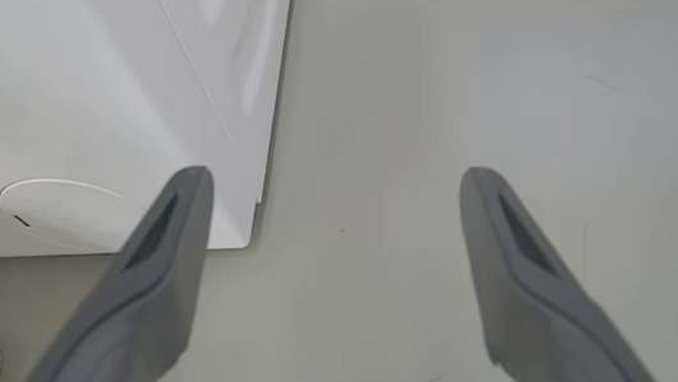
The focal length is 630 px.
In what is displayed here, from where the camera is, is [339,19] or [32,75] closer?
[32,75]

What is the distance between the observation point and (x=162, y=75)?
1.085ft

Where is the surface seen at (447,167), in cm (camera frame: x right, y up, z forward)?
(8.5, 1.9, 49.6)

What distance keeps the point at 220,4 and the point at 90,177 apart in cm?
14.4

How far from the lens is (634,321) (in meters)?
0.41

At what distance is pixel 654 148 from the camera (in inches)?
18.60

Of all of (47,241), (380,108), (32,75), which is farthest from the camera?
(380,108)

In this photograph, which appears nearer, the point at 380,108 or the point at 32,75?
the point at 32,75

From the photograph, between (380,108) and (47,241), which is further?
(380,108)

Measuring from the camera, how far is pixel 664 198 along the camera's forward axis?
17.70 inches

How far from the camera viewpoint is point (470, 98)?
530mm

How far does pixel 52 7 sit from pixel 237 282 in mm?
265

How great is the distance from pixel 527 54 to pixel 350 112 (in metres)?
0.17

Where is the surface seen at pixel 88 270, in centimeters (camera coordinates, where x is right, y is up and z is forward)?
(-19.7, -6.3, 50.4)

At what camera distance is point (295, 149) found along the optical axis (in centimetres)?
53.4

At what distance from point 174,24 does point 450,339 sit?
0.861ft

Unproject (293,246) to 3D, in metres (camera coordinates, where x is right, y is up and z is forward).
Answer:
(-0.034, -0.041, 0.485)

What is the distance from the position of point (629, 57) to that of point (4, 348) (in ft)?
1.79

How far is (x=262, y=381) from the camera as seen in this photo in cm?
43.4

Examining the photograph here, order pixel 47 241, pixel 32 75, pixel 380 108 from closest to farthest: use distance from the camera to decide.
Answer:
pixel 32 75
pixel 47 241
pixel 380 108

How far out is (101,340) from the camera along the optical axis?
0.237 feet

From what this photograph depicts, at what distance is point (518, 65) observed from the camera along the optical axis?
0.54 metres

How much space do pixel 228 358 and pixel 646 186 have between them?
316 millimetres
